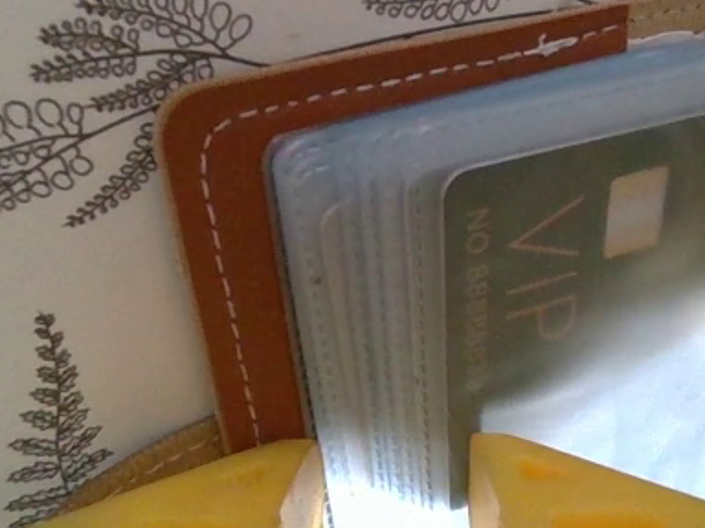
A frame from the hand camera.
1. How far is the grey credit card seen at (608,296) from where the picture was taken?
9.3 centimetres
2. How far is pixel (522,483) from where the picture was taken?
7.7 centimetres
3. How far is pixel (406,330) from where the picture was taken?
8.5 centimetres
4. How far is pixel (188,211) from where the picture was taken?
7.4 centimetres
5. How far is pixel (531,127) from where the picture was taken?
7.9 centimetres
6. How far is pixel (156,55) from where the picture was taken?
6.8 centimetres
